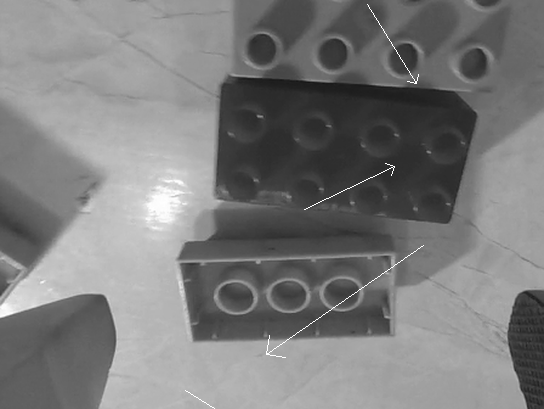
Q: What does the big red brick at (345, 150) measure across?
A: 3.2 centimetres
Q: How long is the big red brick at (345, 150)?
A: 6.2 centimetres
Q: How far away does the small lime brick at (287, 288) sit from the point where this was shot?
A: 14.5 centimetres
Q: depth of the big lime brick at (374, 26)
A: 10.7 centimetres
